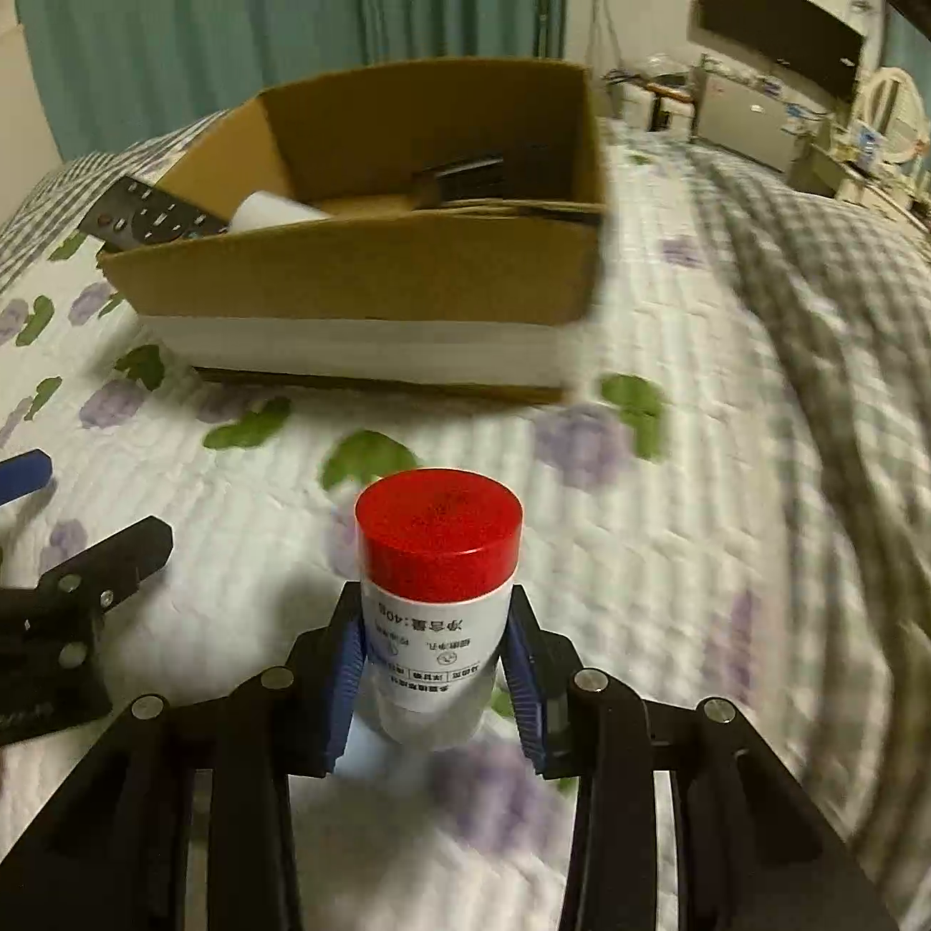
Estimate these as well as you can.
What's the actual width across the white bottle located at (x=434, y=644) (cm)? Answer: roughly 3.2 centimeters
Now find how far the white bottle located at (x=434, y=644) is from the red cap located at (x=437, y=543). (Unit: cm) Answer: Looks like 2.4 centimeters.
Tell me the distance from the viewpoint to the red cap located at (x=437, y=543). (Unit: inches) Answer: Roughly 3.3 inches.
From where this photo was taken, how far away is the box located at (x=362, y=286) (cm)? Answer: Around 13.9 centimeters.
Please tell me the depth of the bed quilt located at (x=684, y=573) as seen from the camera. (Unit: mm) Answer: Somewhere near 139 millimeters.
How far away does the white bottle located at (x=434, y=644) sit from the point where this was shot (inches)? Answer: Approximately 3.5 inches.
